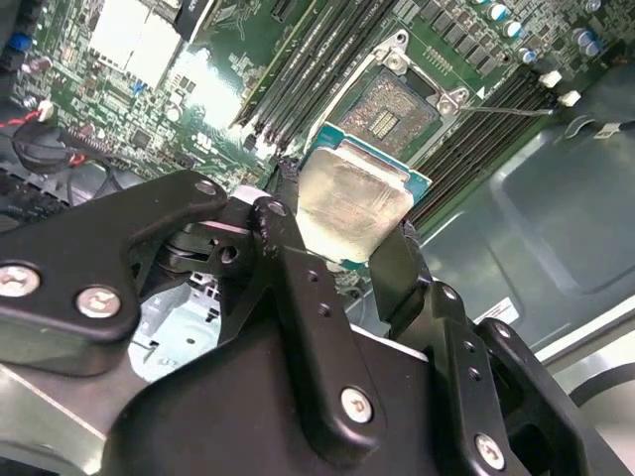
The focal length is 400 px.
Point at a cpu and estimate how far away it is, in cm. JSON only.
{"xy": [352, 203], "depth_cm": 14.3}
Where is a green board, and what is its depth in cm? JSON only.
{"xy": [213, 83], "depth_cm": 25.9}
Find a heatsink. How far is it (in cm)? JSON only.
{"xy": [130, 41], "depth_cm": 23.8}
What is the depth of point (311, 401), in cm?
6.2
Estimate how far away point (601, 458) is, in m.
0.083
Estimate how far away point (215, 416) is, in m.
0.057
